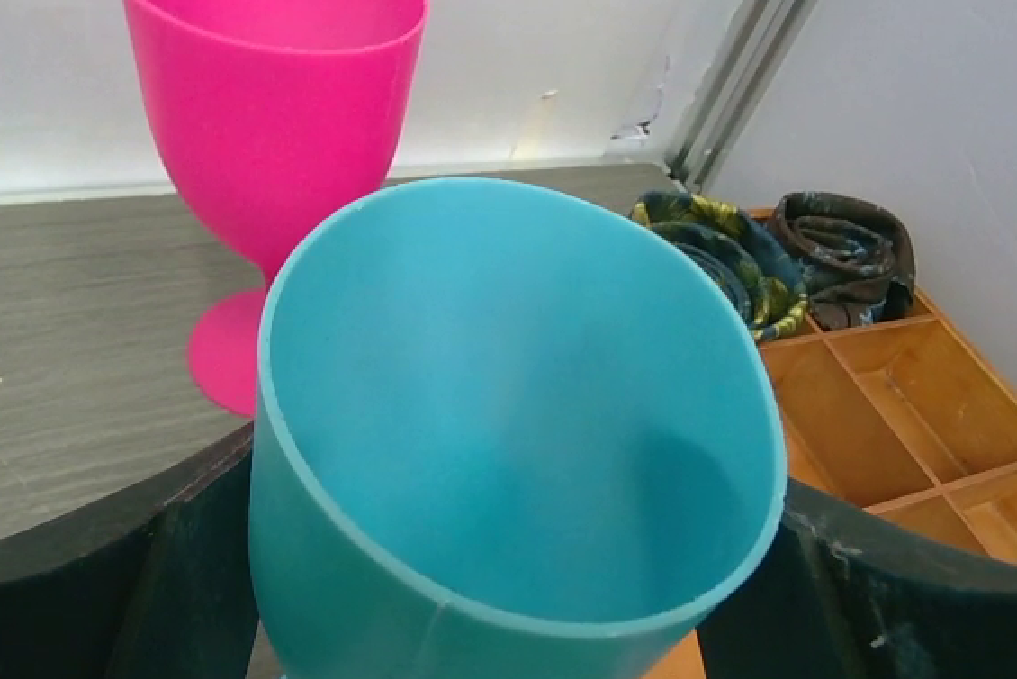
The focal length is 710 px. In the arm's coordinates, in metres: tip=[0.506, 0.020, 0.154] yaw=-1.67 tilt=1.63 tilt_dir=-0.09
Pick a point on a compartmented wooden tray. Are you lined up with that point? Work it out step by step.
Compartmented wooden tray: pixel (933, 440)
Where the gripper would land if it went straight down: (475, 435)
Error right in the image ≈ 0.271 m
Error up in the image ≈ 0.127 m
Image right, in the arm's axes = (cos(yaw), sin(yaw)) = (cos(-1.67), sin(-1.67)) = (-0.099, -0.995)
Image up, in the arm's axes = (-sin(yaw), cos(yaw)) = (0.995, -0.099)
Move = error right × image right + error up × image up = 0.271 × (-0.099, -0.995) + 0.127 × (0.995, -0.099) = (0.100, -0.282) m
New position = tip + move = (0.506, 0.020) + (0.100, -0.282) = (0.606, -0.262) m
Length of the move = √(0.100² + (-0.282)²) = 0.299 m
Lined up (within 0.02 m)? 0.299 ≥ 0.02, so no
